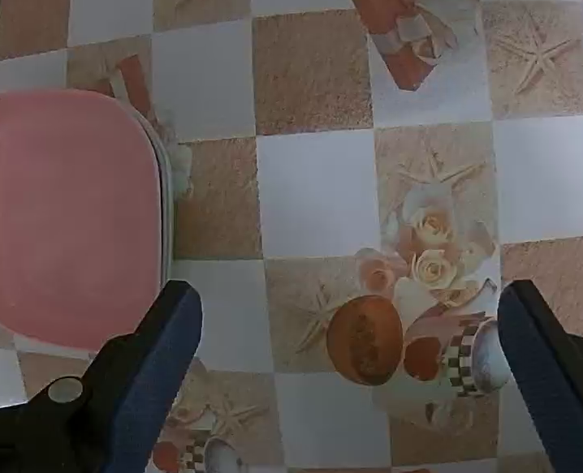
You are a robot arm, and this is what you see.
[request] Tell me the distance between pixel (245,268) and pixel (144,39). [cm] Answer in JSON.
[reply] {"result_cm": 14.1}
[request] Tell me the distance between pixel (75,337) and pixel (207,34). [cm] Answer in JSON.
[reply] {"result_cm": 18.6}
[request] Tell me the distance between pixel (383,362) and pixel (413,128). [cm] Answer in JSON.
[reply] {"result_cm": 12.4}
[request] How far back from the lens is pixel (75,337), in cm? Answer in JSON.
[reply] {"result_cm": 26.6}
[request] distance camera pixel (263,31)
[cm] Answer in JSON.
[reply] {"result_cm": 24.9}
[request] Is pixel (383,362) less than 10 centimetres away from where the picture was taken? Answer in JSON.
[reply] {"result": false}
